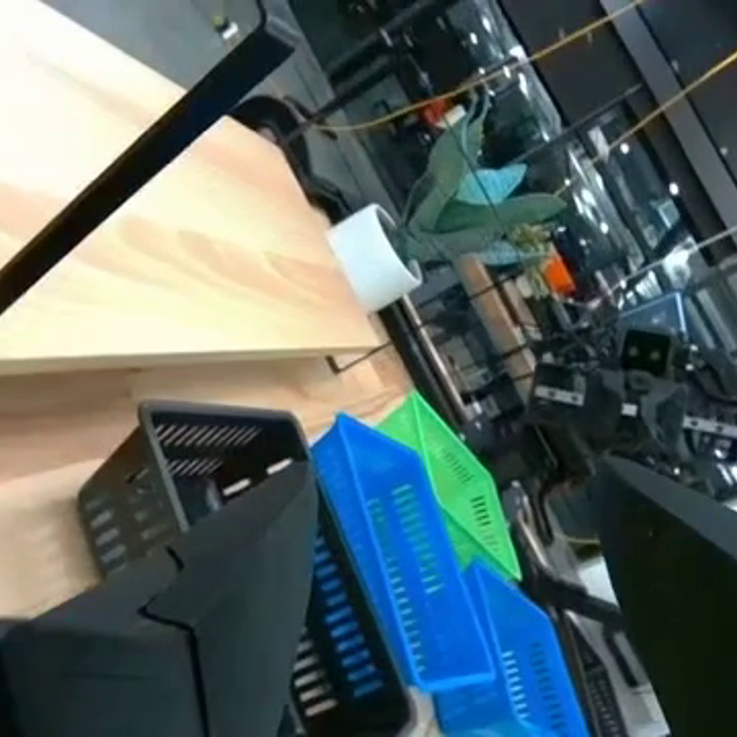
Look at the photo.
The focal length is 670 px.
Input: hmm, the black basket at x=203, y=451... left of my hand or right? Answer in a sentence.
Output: Relative to the gripper, the black basket at x=203, y=451 is on the left.
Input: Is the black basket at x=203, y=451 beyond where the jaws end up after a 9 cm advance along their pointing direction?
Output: yes
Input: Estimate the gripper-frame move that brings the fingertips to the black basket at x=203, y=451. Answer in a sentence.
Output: It's 9.6 cm to the left, 7.9 cm down and 17.2 cm forward.
